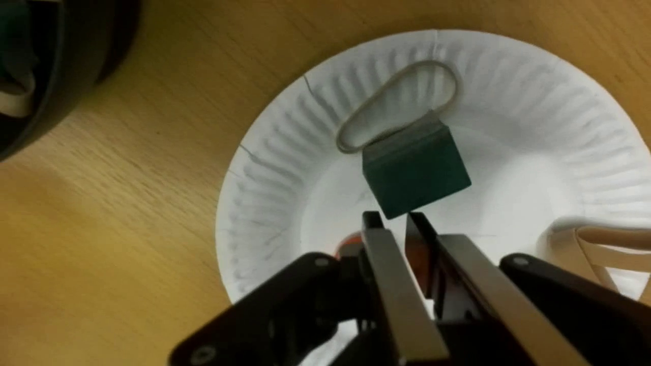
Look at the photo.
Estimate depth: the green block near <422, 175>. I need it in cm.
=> About 14.5 cm
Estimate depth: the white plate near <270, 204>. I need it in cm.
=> About 19.8 cm
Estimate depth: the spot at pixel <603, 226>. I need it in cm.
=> About 19.4 cm
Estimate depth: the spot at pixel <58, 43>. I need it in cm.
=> About 12.3 cm
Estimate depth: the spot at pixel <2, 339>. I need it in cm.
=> About 28.2 cm
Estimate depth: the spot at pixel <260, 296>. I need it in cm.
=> About 10.0 cm
